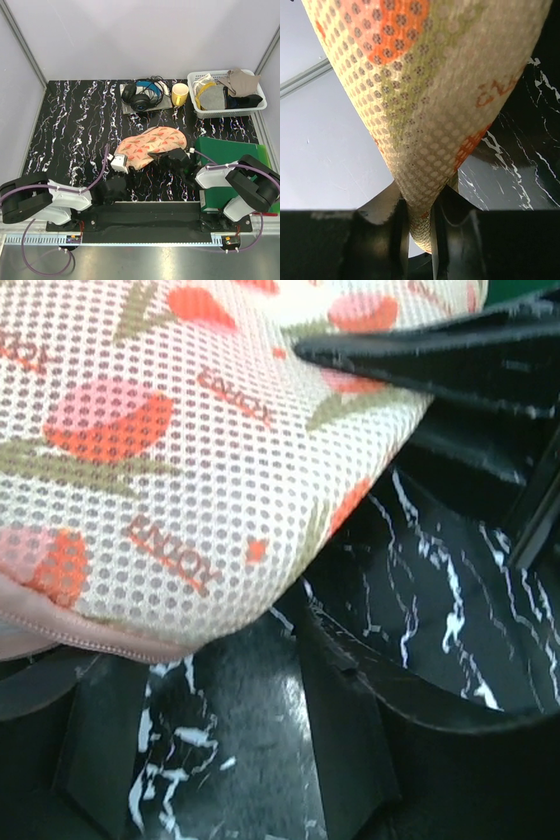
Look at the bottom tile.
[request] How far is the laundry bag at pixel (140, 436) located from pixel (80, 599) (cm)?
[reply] 4.1
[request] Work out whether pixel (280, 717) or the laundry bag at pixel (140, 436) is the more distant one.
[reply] pixel (280, 717)
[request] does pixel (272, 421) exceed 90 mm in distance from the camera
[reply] Yes.
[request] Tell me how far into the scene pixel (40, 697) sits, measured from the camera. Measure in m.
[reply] 0.076
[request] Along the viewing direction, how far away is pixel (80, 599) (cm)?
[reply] 9.4
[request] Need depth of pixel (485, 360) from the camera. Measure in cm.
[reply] 13.7
